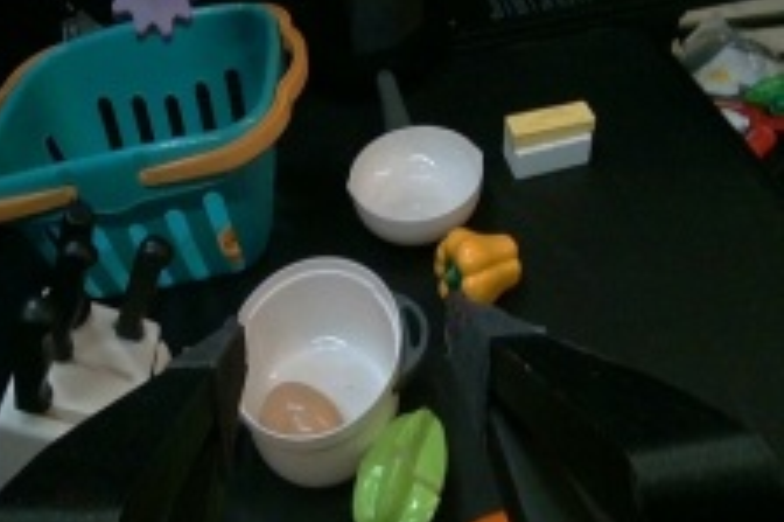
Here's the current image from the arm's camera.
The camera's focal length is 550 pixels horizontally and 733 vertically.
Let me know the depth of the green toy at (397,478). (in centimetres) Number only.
31.4

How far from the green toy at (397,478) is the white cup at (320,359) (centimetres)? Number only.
11.7

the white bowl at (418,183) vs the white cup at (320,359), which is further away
white bowl

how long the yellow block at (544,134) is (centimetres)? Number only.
7.7

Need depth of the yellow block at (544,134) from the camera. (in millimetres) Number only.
496

